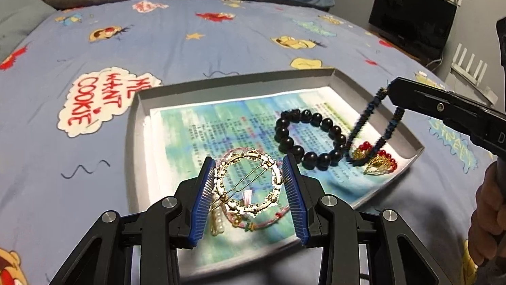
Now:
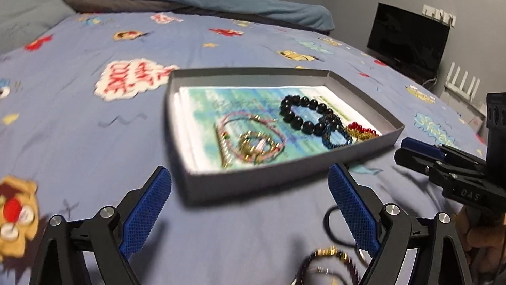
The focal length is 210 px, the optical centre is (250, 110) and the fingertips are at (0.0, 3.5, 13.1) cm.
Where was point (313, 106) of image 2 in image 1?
[316, 122]
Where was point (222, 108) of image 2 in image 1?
[201, 137]
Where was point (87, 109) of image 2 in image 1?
[50, 151]
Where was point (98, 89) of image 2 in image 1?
[62, 120]
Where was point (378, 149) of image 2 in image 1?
[393, 179]
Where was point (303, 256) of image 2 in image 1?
out of view
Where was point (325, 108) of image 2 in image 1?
[330, 125]
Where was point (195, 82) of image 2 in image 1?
[169, 101]
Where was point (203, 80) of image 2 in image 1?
[179, 97]
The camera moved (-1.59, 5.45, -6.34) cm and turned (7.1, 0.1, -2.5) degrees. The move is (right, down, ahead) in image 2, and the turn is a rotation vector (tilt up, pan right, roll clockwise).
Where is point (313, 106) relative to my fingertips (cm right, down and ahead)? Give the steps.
In image 1: (316, 122)
Lens distortion: small
Without the rotation = (316, 122) rotated by (-7.1, -0.1, 2.5) degrees = (315, 151)
Parallax in y = 151 - 106 = 45 px
Pixels from centre = 151 - 110 = 41 px
Depth = (focal length * move down - pixels from centre * move ahead) / parallax = (210 * 5.45 - 41 * (-6.34)) / 45 = (1144.5 - (-259.94)) / 45 = 1404.44 / 45 = 31.2 cm
Right of the camera ≈ 9.6 cm
Down from the camera ≈ -0.6 cm
From the fingertips = (right, down, depth) - fingertips = (9.6, -0.6, 31.2) - (0.0, 3.5, 13.1) = (9.6, -4.1, 18.1) cm
Between the fingers? no
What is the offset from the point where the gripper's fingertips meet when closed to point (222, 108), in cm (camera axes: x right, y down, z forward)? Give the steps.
In image 1: (201, 137)
Lens distortion: small
Without the rotation = (201, 137) rotated by (-7.1, -0.1, 2.5) degrees = (198, 162)
Parallax in y = 162 - 108 = 54 px
Pixels from centre = 162 - 110 = 52 px
Depth = (focal length * move down - pixels from centre * move ahead) / parallax = (210 * 5.45 - 52 * (-6.34)) / 54 = (1144.5 - (-329.68)) / 54 = 1474.18 / 54 = 27.3 cm
Right of the camera = (x - centre x) * depth / focal length = (222 - 250) * 27.3 / 210 = -3.6 cm
Down from the camera = (y - centre y) * depth / focal length = (108 - 110) * 27.3 / 210 = -0.3 cm
From the fingertips = (right, down, depth) - fingertips = (-3.6, -0.3, 27.3) - (0.0, 3.5, 13.1) = (-3.6, -3.8, 14.2) cm
Between the fingers? no
